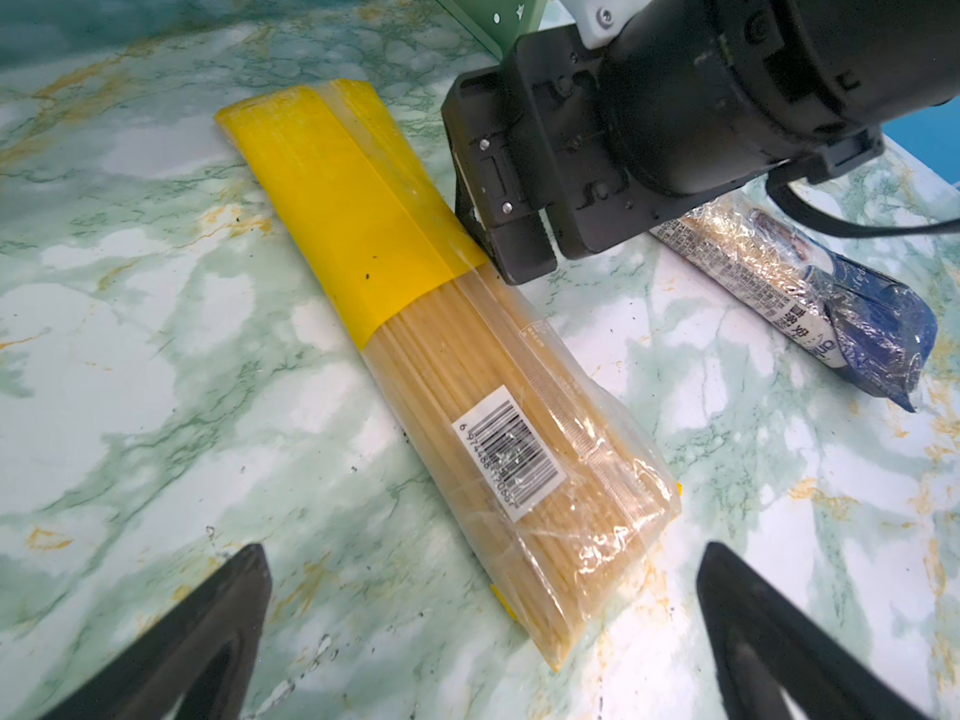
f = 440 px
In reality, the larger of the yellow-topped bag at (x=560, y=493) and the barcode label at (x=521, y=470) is the yellow-topped bag.
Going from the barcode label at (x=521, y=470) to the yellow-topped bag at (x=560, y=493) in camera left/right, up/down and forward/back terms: 1.3 centimeters right, 0.7 centimeters down and 0.1 centimeters back.
